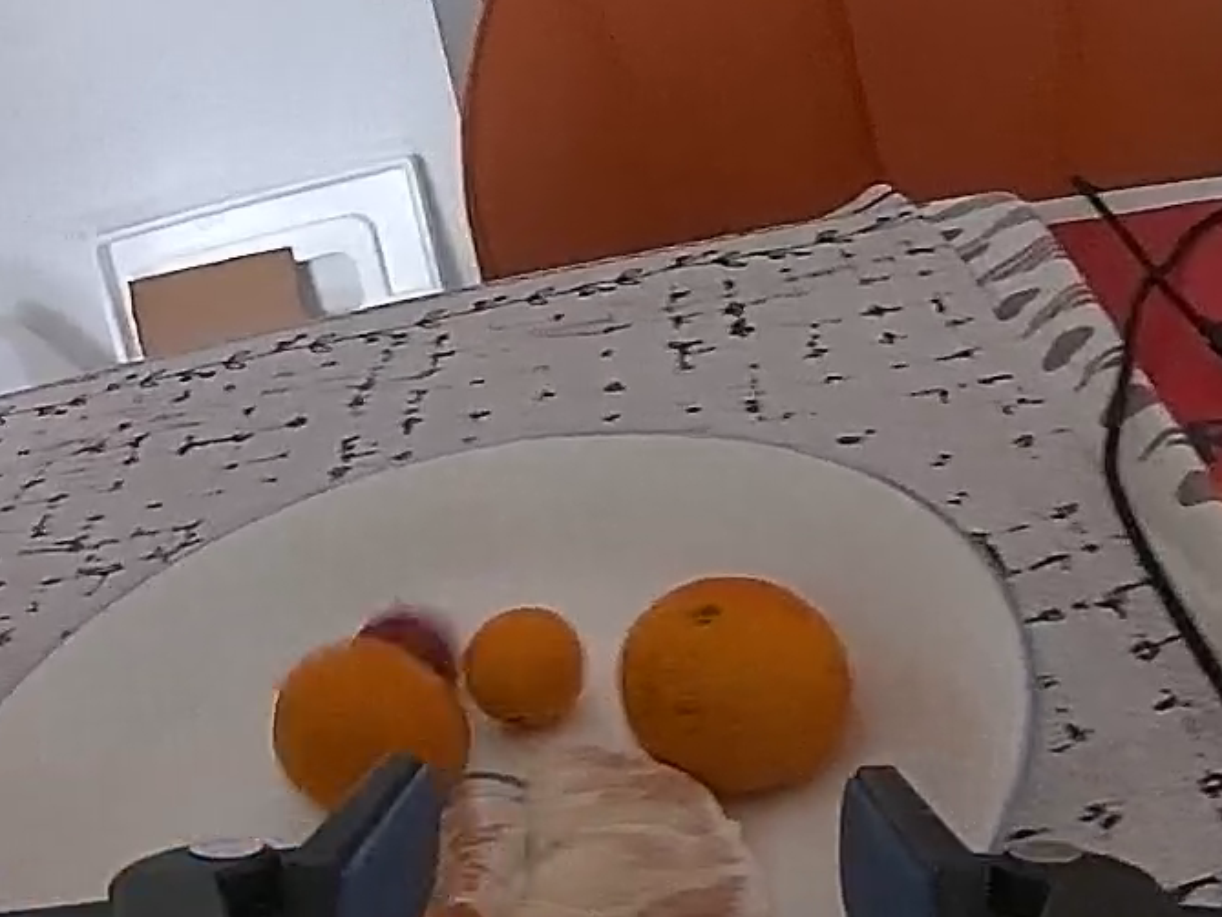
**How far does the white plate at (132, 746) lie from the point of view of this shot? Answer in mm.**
275 mm.

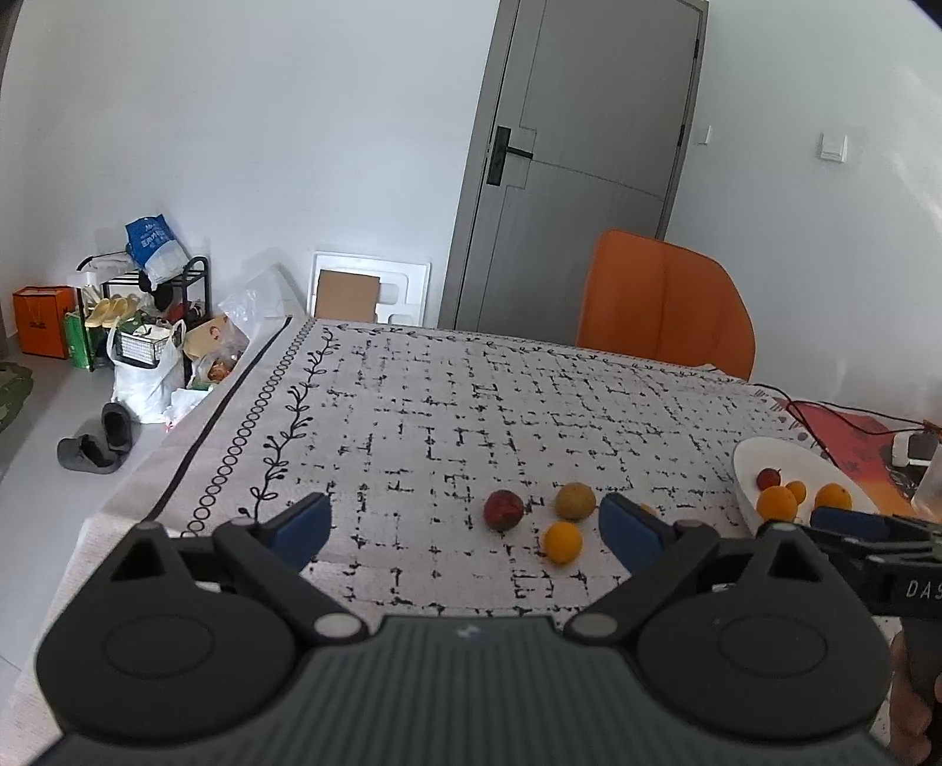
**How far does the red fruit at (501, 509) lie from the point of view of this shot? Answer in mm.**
260 mm.

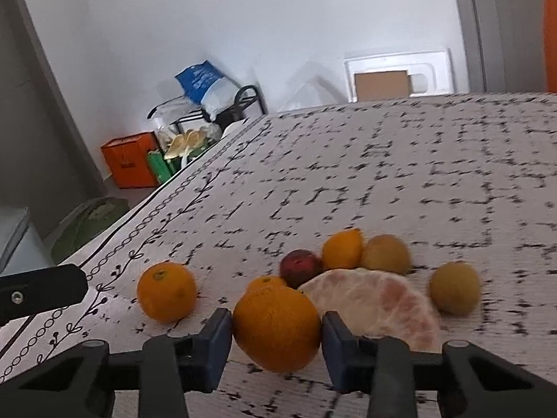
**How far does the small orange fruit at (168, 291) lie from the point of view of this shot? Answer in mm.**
225 mm.

